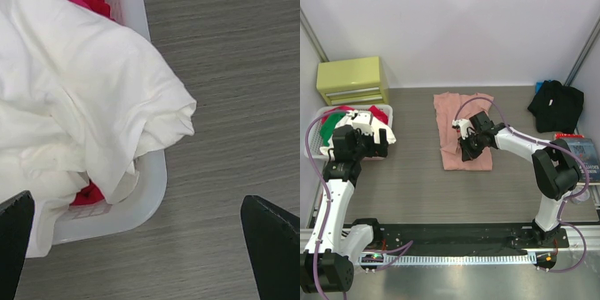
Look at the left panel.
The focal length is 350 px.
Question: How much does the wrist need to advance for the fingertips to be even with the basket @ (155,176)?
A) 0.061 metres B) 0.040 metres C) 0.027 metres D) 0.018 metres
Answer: A

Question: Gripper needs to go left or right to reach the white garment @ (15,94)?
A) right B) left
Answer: B

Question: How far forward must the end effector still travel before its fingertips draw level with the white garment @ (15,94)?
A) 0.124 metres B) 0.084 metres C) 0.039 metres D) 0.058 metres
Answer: B

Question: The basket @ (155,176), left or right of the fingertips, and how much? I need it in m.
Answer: 0.009 metres right

